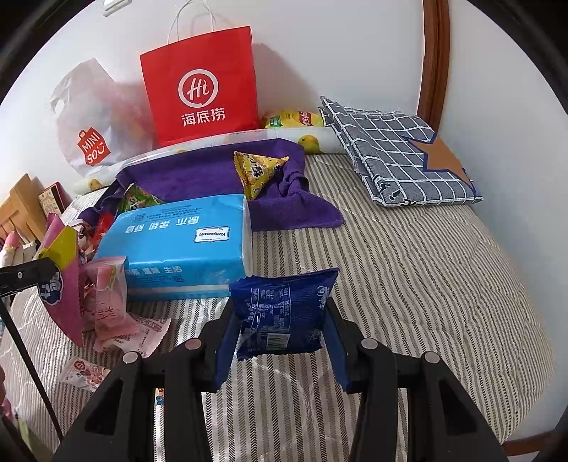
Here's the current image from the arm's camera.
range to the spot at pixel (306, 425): 0.11 m
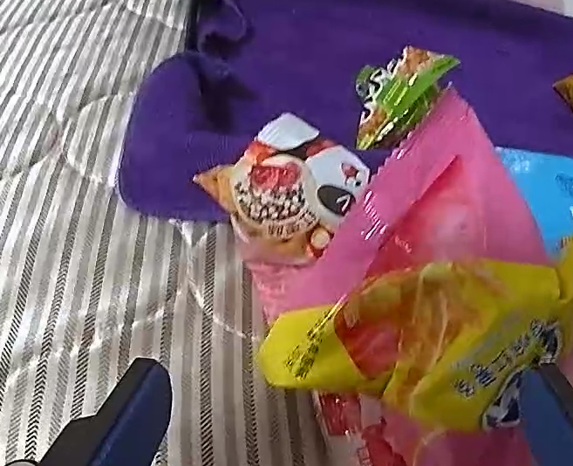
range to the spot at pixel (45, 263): 0.22 m
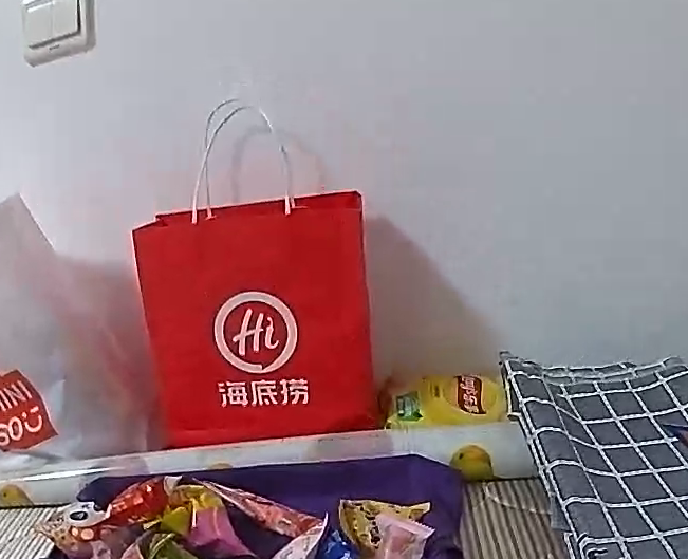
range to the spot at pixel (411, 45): 0.68 m
